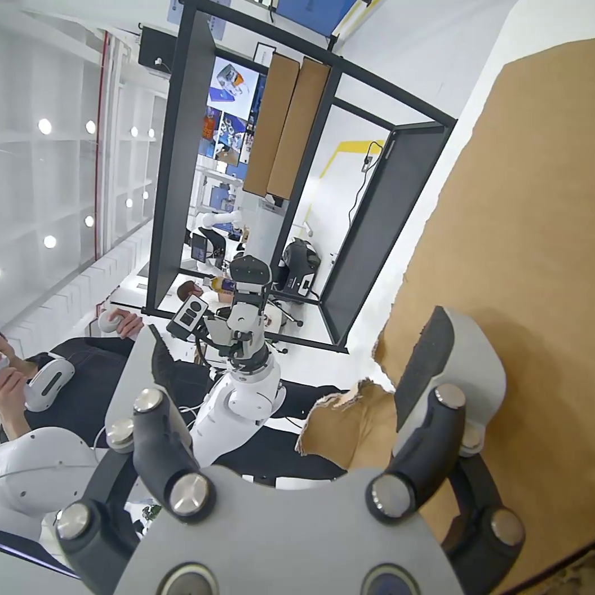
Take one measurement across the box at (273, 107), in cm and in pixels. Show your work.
True span: about 32.2 cm
Edge pixels: (251, 192), (287, 58)
Span in the image = sqrt((287 - 251)^2 + (192 - 58)^2) = 139 px
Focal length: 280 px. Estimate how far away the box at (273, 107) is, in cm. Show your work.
Depth = focal length * true span / span in the image = 280 * 32.2 / 139 = 64.9 cm
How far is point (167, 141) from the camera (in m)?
0.63
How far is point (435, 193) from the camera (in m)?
0.40
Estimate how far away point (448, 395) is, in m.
0.07
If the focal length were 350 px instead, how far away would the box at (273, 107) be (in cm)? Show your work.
Depth = focal length * true span / span in the image = 350 * 32.2 / 139 = 81.1 cm
